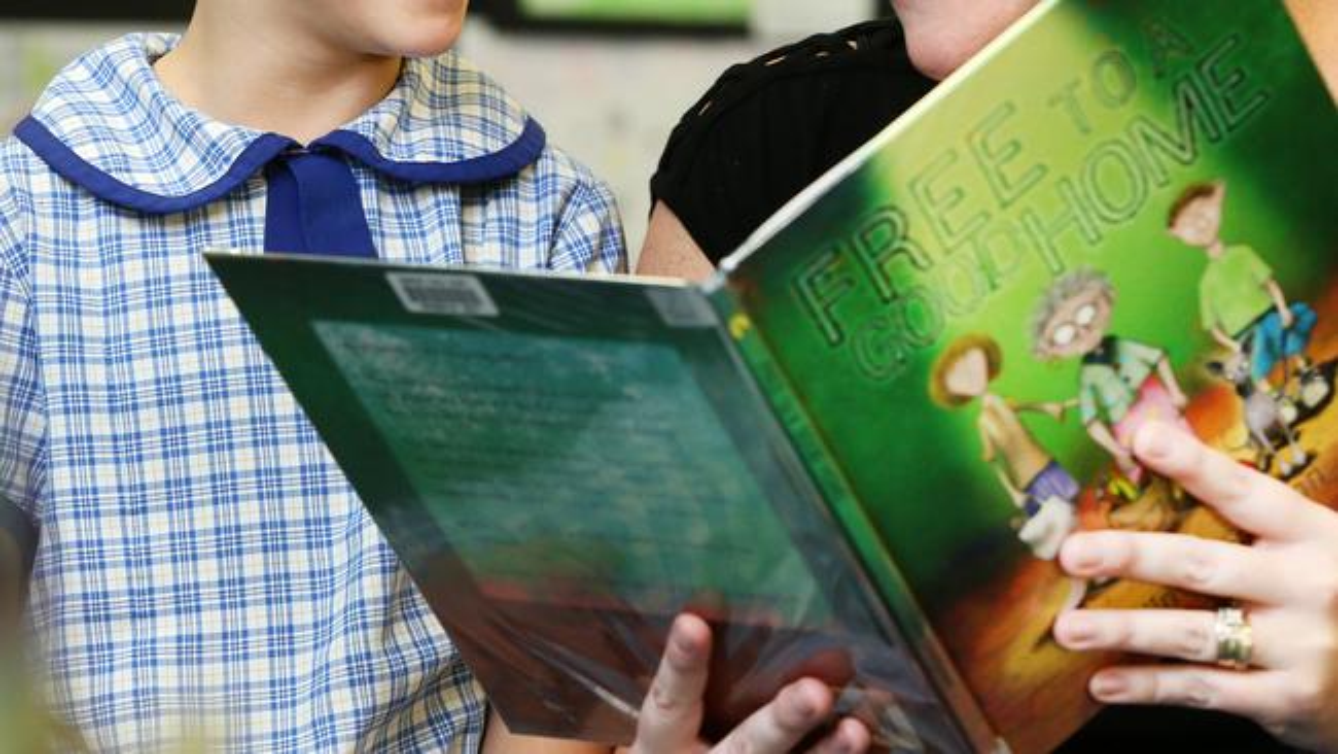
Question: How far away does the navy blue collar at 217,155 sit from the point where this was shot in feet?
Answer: 4.7 feet.

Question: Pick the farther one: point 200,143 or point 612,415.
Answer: Point 200,143.

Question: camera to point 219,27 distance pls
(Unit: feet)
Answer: 4.8 feet.

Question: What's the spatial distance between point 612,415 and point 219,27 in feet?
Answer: 1.5 feet.

